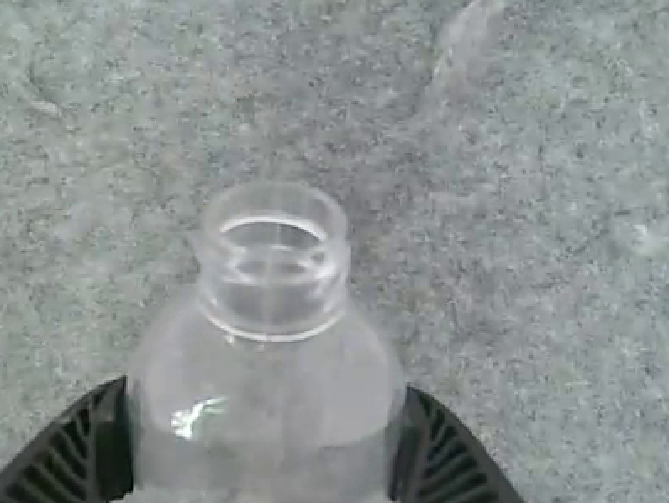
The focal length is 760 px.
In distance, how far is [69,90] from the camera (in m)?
0.29

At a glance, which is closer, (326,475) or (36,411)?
(326,475)

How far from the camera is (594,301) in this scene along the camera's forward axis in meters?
0.29

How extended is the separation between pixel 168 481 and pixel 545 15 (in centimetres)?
27.9

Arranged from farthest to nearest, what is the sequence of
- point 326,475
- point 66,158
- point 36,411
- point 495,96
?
point 495,96
point 66,158
point 36,411
point 326,475

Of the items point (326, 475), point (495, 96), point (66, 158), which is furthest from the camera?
point (495, 96)

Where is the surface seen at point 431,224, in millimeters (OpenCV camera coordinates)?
(37, -10, 295)

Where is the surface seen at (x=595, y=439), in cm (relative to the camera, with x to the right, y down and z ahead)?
(9.3, 6.8, 27.7)

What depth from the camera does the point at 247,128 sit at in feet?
0.97

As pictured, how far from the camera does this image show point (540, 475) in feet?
0.89

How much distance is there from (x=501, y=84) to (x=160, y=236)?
152 mm

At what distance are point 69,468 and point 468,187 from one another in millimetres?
224

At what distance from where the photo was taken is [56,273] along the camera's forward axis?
0.27m

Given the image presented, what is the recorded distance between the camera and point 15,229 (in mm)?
271

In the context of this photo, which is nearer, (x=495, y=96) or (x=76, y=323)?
(x=76, y=323)

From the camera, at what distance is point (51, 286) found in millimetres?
266

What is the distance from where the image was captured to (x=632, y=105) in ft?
1.07

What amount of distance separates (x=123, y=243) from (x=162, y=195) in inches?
0.92

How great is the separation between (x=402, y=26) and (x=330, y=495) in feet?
0.80

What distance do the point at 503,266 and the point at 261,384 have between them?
19.5 centimetres

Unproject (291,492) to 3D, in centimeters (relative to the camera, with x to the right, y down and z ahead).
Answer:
(-0.7, 3.8, 11.8)

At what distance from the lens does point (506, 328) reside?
0.938ft

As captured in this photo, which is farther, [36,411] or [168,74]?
[168,74]
